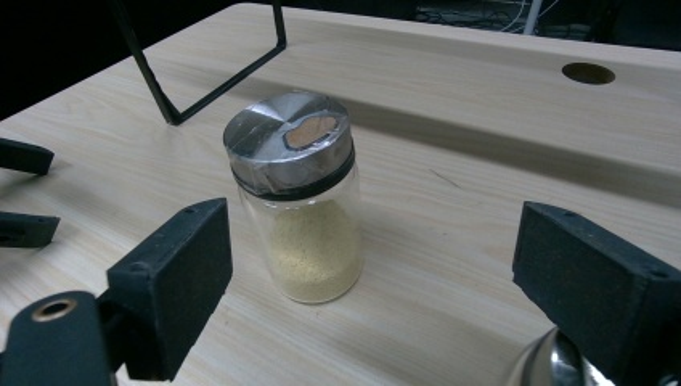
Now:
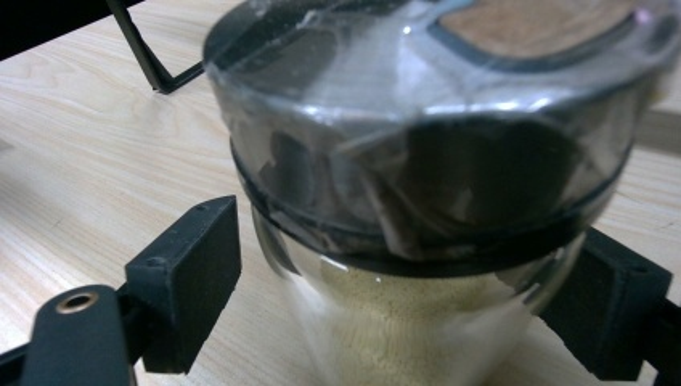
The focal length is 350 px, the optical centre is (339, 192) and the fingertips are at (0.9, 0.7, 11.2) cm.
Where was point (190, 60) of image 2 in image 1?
[192, 98]
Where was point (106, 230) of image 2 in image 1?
[147, 217]
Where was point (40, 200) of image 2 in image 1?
[99, 199]
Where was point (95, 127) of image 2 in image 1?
[127, 150]
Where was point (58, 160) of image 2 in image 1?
[106, 173]
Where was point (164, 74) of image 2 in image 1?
[174, 111]
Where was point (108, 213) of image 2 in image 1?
[147, 207]
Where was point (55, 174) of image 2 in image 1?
[106, 183]
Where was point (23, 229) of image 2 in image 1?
[92, 217]
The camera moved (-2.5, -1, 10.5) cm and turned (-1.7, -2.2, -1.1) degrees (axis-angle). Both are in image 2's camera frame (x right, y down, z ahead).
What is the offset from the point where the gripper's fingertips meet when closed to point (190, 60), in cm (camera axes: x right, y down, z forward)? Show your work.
Match in image 1: (192, 98)
Lens distortion: small
Without the rotation = (192, 98) rotated by (1.7, 2.2, 1.1) degrees = (208, 86)
Shift in y = 86 - 60 = 26 px
Pixels from centre = 86 - 192 = -106 px
Depth = (focal length * move down - pixels from centre * move ahead) / shift = (350 * (-1) - (-106) * 10.5) / 26 = (-350 - (-1113)) / 26 = 763 / 26 = 29.3 cm
Right of the camera: about -12.6 cm
Down from the camera: about -11.1 cm
Offset = (right, down, depth) - fingertips = (-12.6, -11.1, 29.3) - (0.9, 0.7, 11.2) = (-13.5, -11.8, 18.1) cm
Would closing now pinch that exact spot? no
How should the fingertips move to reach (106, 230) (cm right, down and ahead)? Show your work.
Match in image 1: (147, 217)
Lens distortion: small
Without the rotation = (147, 217) rotated by (1.7, 2.2, 1.1) degrees = (164, 203)
Shift in x = 164 - 106 = 58 px
Pixels from centre = 164 - 339 = -175 px
Depth = (focal length * move right - pixels from centre * move ahead) / shift = (350 * (-2.5) - (-175) * 10.5) / 58 = (-875 - (-1837.5)) / 58 = 962.5 / 58 = 16.6 cm
Right of the camera = (x - centre x) * depth / focal length = (106 - 339) * 16.6 / 350 = -11.1 cm
Down from the camera = (y - centre y) * depth / focal length = (230 - 192) * 16.6 / 350 = 1.8 cm
Offset = (right, down, depth) - fingertips = (-11.1, 1.8, 16.6) - (0.9, 0.7, 11.2) = (-12.0, 1.1, 5.4) cm
Would closing now pinch that exact spot? no
